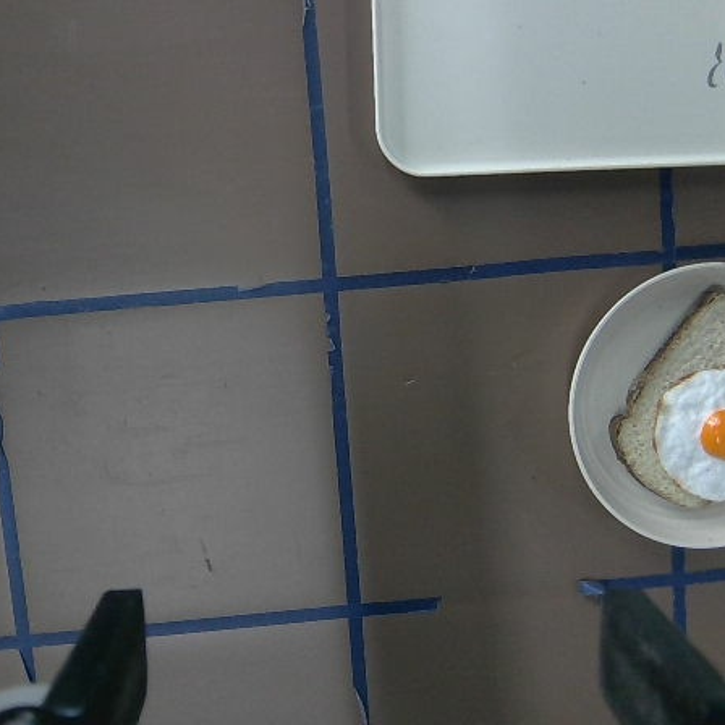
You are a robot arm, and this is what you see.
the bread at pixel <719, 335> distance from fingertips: 0.45 meters
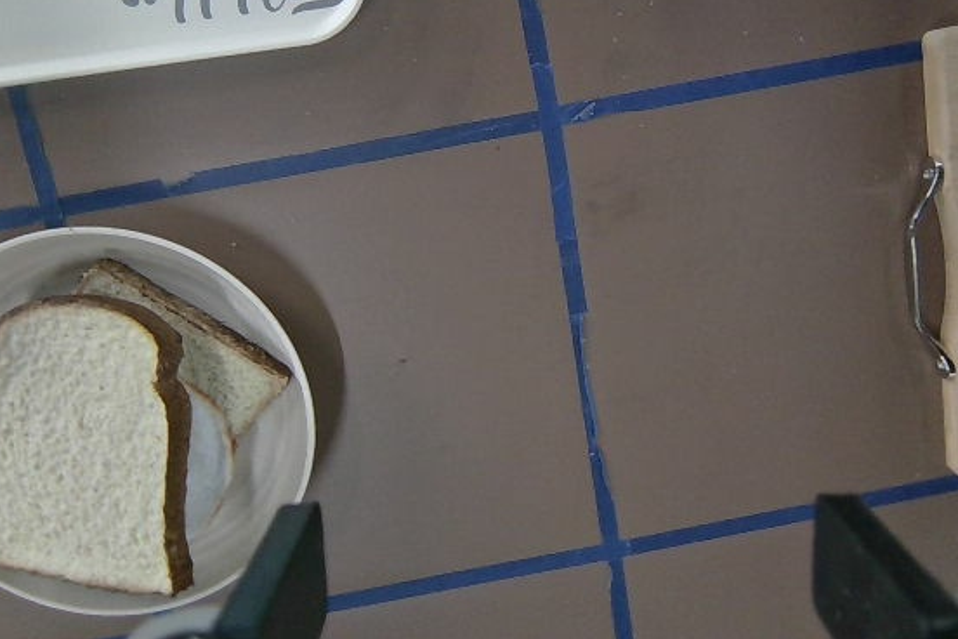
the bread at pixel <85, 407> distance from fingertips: 0.29 meters
